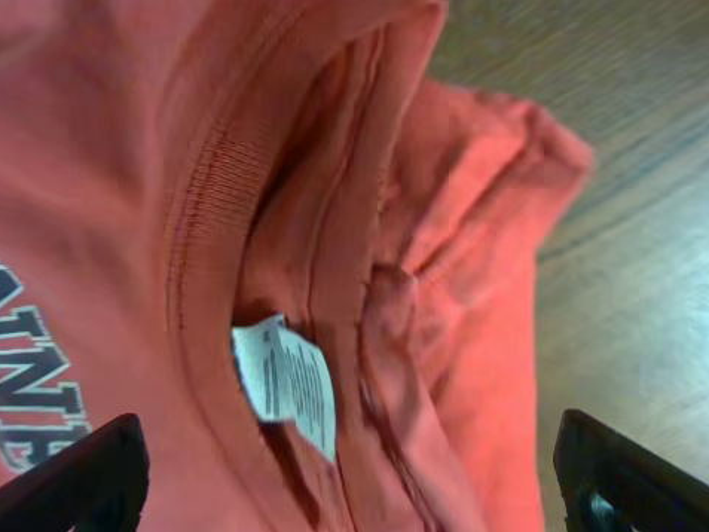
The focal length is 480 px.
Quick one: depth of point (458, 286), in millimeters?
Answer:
180 mm
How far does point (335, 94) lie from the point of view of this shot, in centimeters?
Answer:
17.4 cm
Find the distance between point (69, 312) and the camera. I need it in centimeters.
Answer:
18.2 cm
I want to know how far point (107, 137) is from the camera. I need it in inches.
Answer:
6.8 in
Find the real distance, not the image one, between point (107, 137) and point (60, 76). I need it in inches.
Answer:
1.1 in
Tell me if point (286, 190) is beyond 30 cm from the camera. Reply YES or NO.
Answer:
NO
